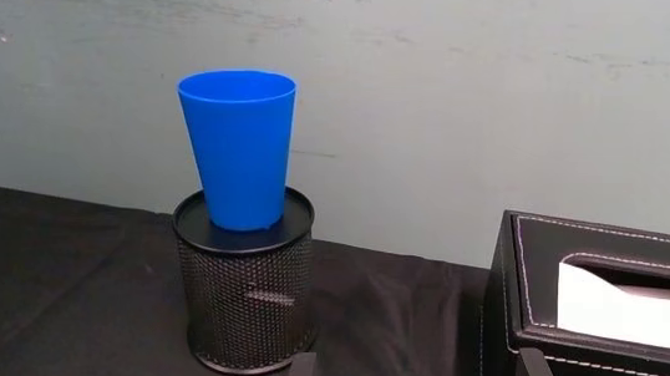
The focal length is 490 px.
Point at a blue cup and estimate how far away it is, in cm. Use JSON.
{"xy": [238, 110], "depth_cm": 24.2}
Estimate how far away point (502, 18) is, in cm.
62.7
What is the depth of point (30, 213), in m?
0.451
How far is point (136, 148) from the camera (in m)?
0.801
